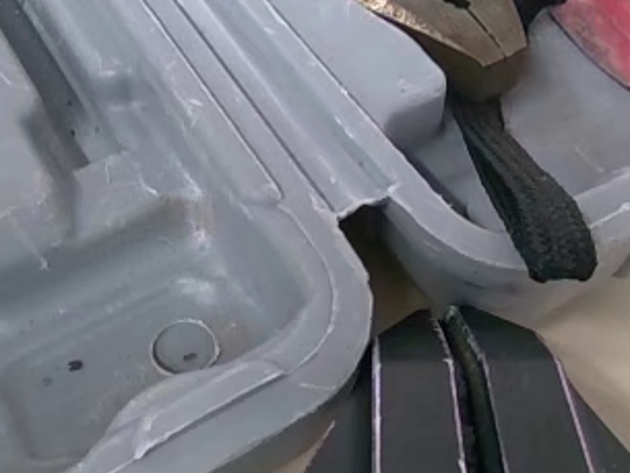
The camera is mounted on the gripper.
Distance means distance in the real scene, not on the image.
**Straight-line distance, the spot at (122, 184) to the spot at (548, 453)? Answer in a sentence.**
As the crow flies, the spot at (122, 184) to the spot at (548, 453) is 0.064 m.

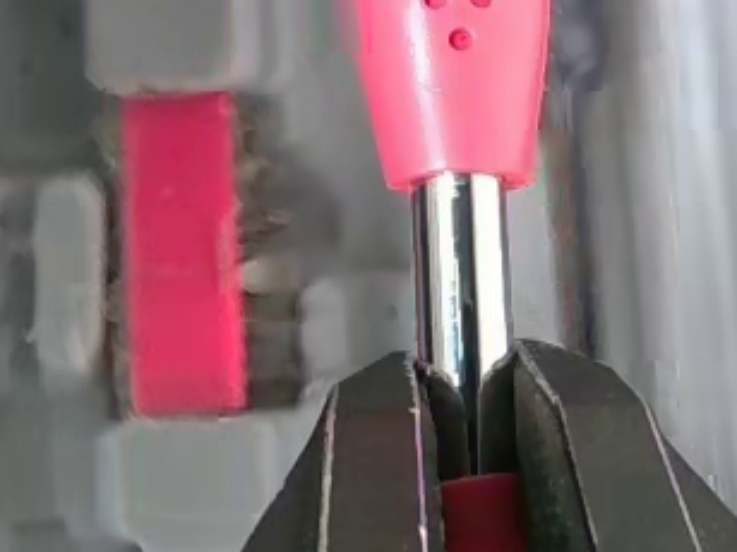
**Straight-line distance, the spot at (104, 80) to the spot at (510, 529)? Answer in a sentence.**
As the crow flies, the spot at (104, 80) to the spot at (510, 529) is 0.089 m.

